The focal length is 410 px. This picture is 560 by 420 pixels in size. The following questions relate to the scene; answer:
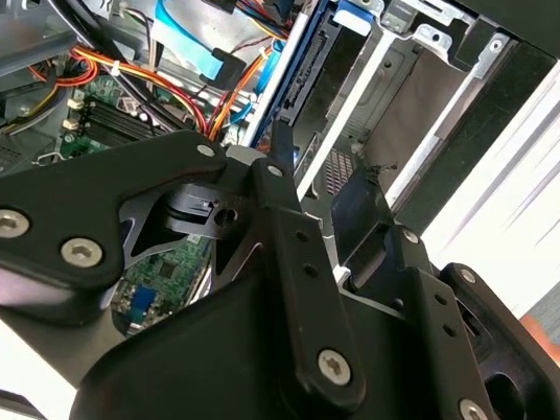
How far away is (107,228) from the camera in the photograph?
0.073 m

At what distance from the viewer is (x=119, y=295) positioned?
457 mm

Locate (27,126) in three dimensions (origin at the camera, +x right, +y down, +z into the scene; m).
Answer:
(-0.219, -0.072, 0.356)

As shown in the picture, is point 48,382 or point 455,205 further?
point 455,205

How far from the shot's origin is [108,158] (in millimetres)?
89

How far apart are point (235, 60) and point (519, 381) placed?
13.7 centimetres

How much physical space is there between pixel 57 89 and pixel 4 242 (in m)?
0.330

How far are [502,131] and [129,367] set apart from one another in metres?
0.182

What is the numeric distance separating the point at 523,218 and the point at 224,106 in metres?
0.314

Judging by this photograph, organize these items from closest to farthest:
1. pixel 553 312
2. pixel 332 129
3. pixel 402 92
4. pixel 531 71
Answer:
pixel 531 71
pixel 332 129
pixel 402 92
pixel 553 312

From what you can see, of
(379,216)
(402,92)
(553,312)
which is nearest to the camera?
(379,216)

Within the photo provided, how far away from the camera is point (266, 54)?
270mm

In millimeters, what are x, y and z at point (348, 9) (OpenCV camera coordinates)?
(29, -86, 172)

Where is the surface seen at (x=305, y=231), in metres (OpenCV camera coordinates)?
(0.006, 0.005, 0.092)

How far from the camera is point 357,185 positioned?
0.497 feet

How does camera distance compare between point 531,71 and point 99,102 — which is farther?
point 99,102

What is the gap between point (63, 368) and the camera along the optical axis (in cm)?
6.2

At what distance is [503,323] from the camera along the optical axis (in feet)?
0.343

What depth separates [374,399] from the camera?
7.1cm

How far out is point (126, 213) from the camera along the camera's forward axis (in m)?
0.085

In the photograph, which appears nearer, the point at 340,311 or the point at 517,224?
the point at 340,311

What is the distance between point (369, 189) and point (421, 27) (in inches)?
3.38

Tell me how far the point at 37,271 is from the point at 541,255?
477 mm
